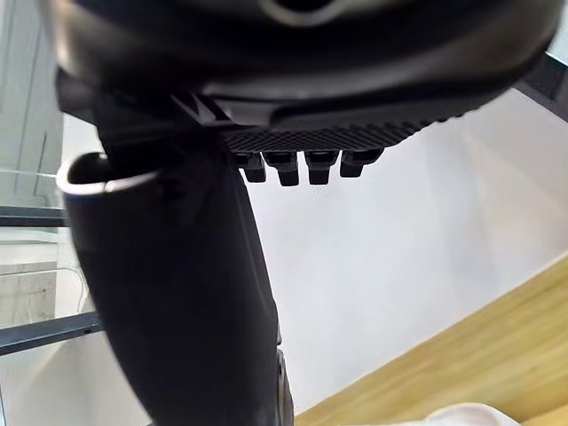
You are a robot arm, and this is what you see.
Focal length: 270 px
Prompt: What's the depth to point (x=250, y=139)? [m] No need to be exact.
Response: 0.07

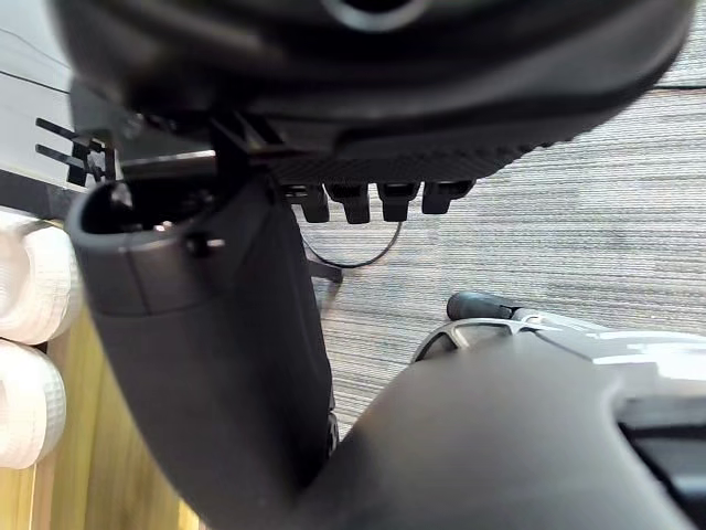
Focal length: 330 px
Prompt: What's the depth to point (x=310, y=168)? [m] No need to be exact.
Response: 0.06

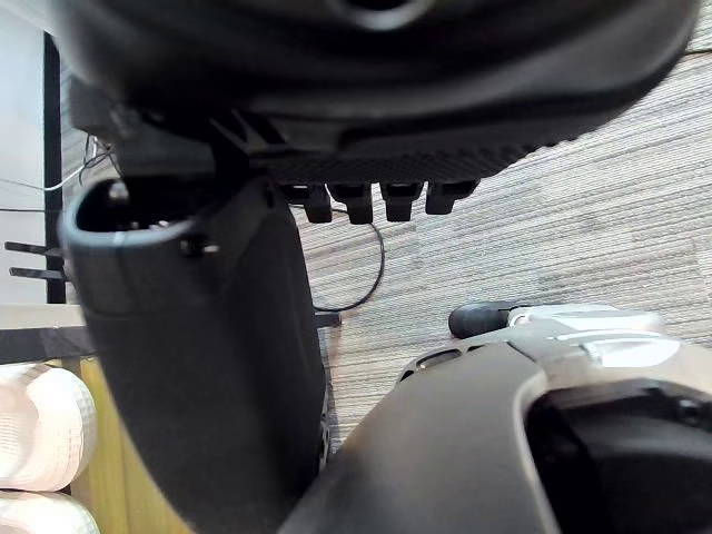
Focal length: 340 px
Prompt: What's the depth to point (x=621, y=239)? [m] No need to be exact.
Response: 0.49

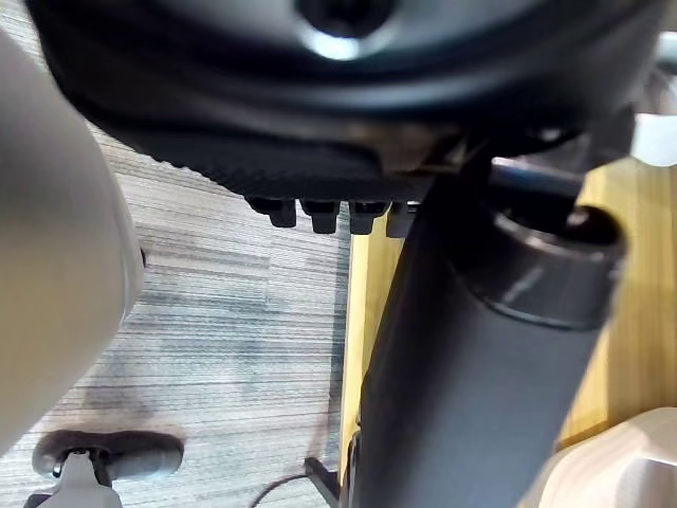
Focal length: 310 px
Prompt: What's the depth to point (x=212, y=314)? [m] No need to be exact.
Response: 0.53

